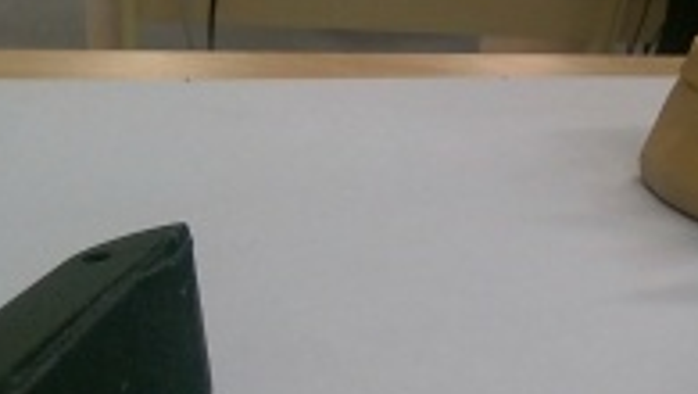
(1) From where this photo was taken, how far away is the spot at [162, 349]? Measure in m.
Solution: Looks like 0.085 metres.
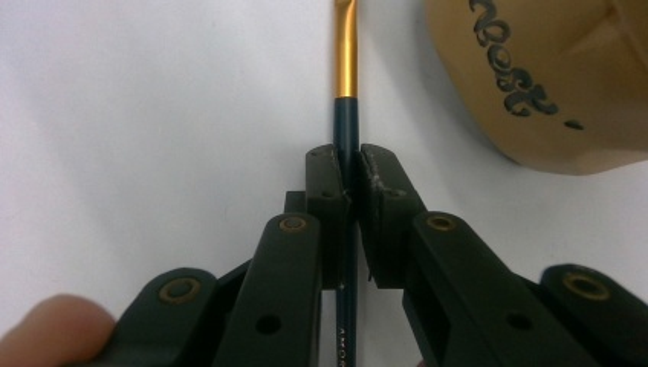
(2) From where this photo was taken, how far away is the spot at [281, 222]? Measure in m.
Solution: Looks like 0.073 metres.
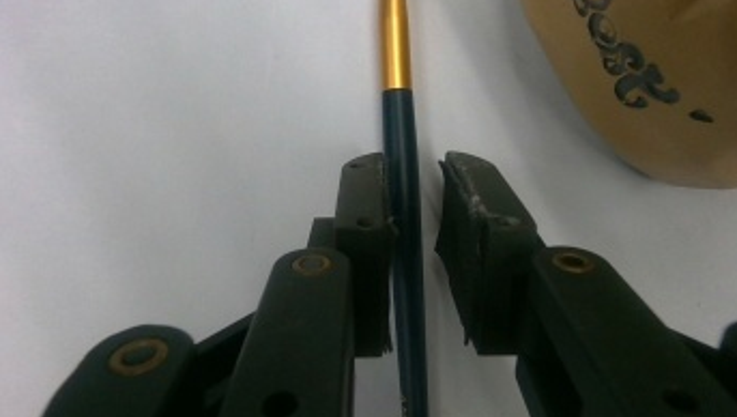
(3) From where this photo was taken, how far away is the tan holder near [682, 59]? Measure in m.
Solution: Looks like 0.070 metres.
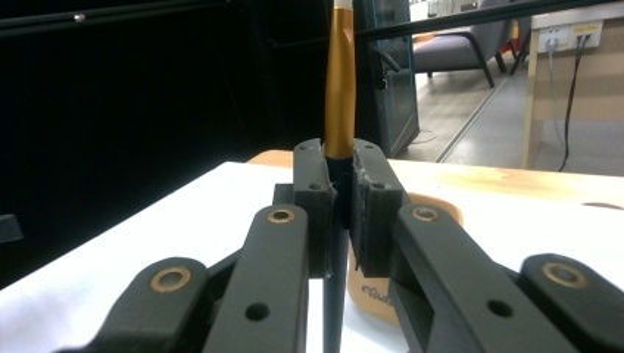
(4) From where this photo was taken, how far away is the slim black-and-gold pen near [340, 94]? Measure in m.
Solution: Looks like 0.097 metres.
